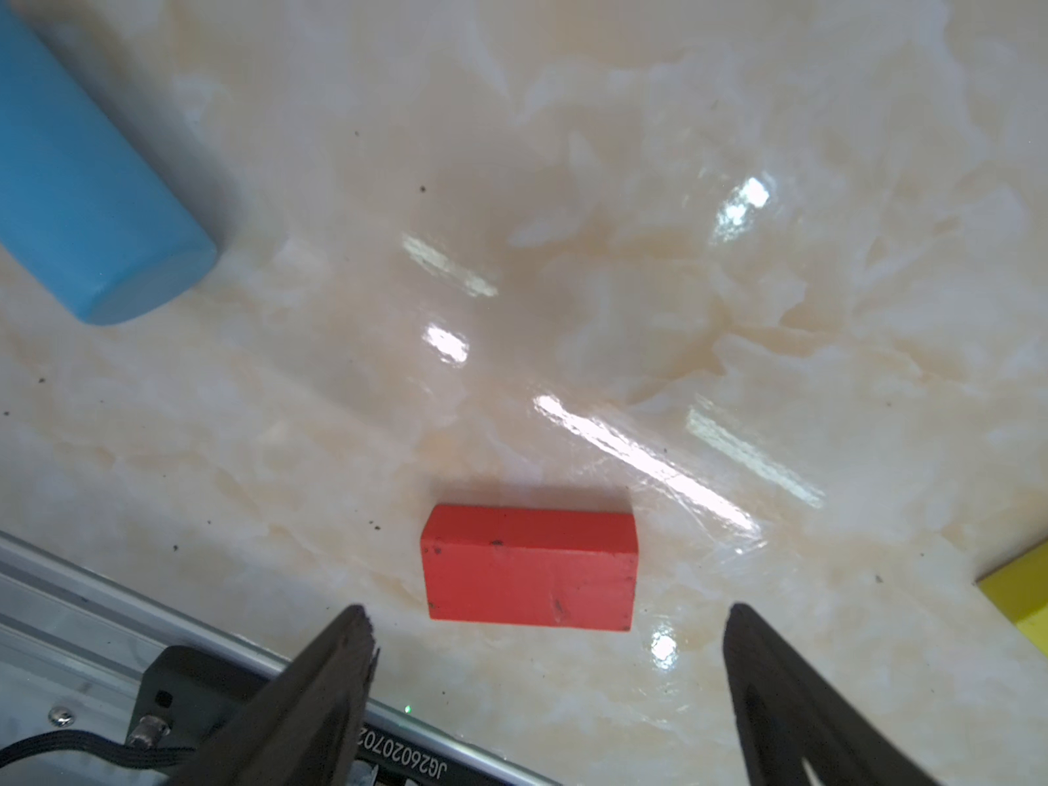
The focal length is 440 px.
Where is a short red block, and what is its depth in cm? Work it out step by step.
Location: (519, 566)
Edge pixels: (422, 562), (636, 572)
Span in pixels = √((636 − 422)² + (572 − 562)²) = 214 px
True span ≈ 6.0 cm
Depth = focal length × true span ÷ span in pixels = 440 × 6.0 ÷ 214 = 12.3 cm
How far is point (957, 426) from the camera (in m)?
0.11
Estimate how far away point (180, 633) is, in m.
0.17
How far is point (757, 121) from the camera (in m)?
0.09
